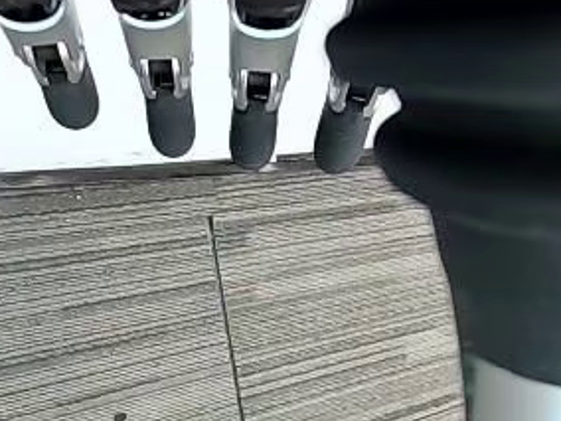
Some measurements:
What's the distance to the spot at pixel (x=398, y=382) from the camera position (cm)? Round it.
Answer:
I'd estimate 78 cm.
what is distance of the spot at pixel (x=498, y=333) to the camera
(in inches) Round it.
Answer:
2 in.
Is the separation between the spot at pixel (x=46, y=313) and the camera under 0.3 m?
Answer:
No
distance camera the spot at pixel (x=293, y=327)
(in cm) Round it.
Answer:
71 cm or so.
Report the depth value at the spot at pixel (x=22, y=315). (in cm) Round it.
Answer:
I'd estimate 55 cm.
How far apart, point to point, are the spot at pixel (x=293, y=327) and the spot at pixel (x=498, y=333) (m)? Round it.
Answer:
It's about 0.67 m.
